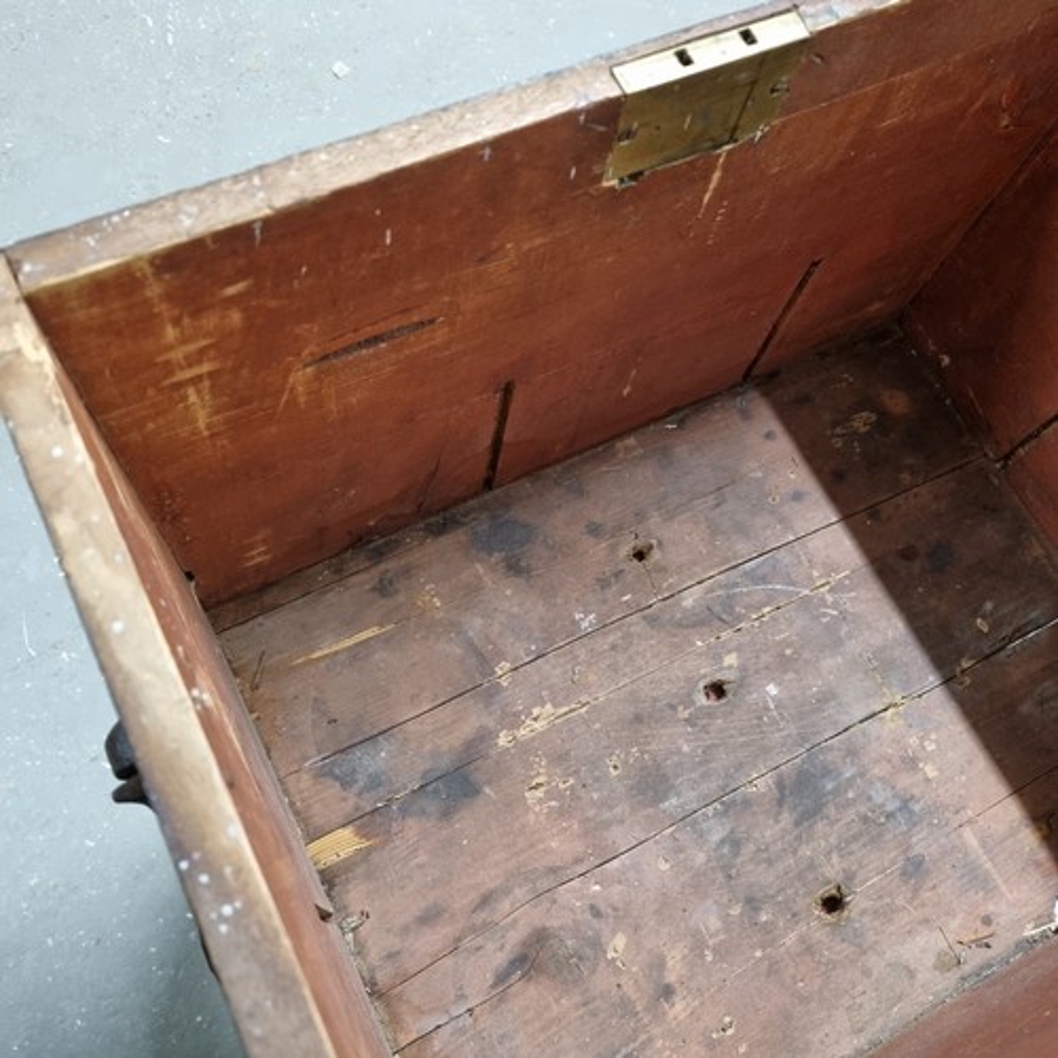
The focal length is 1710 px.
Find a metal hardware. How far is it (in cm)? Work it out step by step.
Location: (703, 94)
Edge pixels: (606, 170), (807, 30)
Apparent size = √((807 − 606)² + (170 − 30)²) = 245 px
True size ≈ 11.0 cm
Distance from the camera = focal length × true size ÷ apparent size = 1710 × 11.0 ÷ 245 = 76.8 cm
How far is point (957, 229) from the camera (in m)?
0.979
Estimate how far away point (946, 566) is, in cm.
99.3
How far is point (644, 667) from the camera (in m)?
0.949
